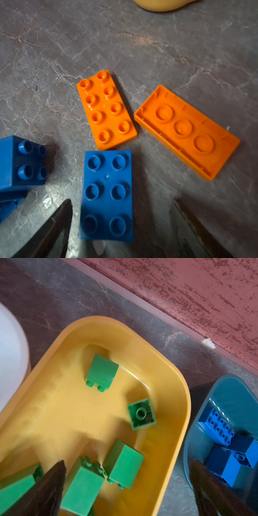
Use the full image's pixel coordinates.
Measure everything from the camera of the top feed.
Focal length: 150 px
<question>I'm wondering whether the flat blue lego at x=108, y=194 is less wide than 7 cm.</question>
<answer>Yes.</answer>
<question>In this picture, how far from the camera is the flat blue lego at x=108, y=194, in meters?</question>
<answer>0.089</answer>
